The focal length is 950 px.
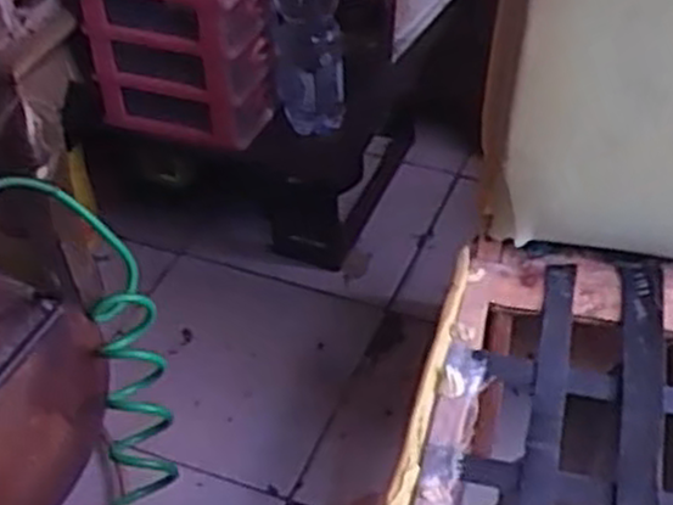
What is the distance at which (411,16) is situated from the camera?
1.047m

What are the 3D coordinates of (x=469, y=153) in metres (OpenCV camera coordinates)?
(0.196, -0.146, 1.403)

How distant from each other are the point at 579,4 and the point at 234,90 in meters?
0.407

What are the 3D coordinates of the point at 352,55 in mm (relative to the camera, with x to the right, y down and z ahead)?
(18, -215, 1041)

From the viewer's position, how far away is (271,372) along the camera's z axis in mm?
1114

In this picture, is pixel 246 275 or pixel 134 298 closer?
pixel 134 298

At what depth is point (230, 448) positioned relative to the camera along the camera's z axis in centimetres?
103.4

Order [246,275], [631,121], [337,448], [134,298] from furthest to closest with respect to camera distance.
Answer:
[246,275] → [337,448] → [134,298] → [631,121]

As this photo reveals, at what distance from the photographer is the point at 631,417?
0.709 metres

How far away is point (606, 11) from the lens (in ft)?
2.266

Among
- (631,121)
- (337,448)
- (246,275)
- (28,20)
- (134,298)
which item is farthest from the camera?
(246,275)

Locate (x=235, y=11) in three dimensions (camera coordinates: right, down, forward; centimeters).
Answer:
(-9.7, -23.3, 92.5)

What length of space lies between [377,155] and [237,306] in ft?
1.179

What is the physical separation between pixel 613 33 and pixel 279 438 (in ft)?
1.883

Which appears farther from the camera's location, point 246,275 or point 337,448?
point 246,275

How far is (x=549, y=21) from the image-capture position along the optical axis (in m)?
0.708

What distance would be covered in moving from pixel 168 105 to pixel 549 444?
1.835ft

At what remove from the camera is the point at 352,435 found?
3.452 feet

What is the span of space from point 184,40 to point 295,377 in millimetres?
400

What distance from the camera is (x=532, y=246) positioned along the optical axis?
0.817 meters

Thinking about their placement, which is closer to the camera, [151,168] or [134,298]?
[134,298]

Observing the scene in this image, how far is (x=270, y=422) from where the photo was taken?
3.483 ft

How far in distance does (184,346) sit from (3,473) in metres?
0.373
